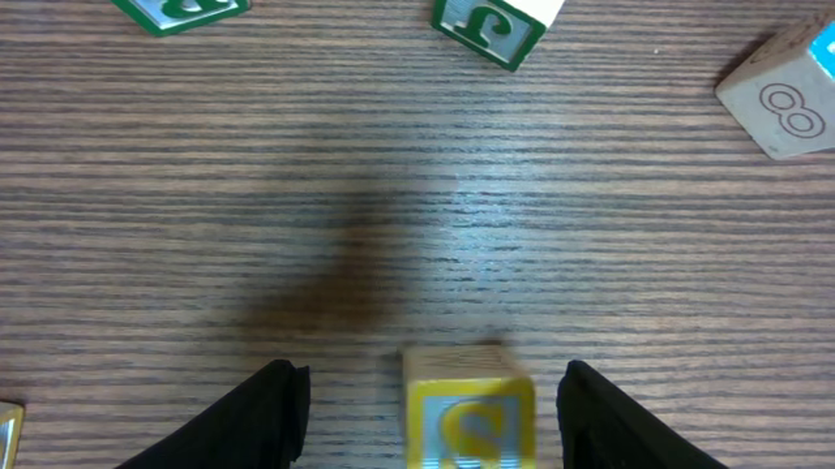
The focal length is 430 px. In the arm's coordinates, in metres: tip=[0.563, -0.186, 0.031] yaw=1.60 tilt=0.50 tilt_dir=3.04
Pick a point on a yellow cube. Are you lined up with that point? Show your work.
Yellow cube: pixel (469, 416)
Where the gripper would land: (414, 385)
Offset right in the picture ≈ 0.012 m
Offset up in the picture ≈ -0.007 m
Picture right, in the arm's axes = (cos(yaw), sin(yaw)) = (cos(1.60), sin(1.60)) = (-0.029, 1.000)
Picture up, in the arm's axes = (-sin(yaw), cos(yaw)) = (-1.000, -0.029)
Move = offset right · picture right + offset up · picture up = 0.012 · (-0.029, 1.000) + (-0.007) · (-1.000, -0.029) = (0.007, 0.012) m
Goal = tip + move = (0.563, -0.186) + (0.007, 0.012) = (0.570, -0.174) m
Length of the move = √(0.007² + 0.012²) = 0.014 m
Lined up (within 0.02 m)? 0.014 < 0.02, so yes
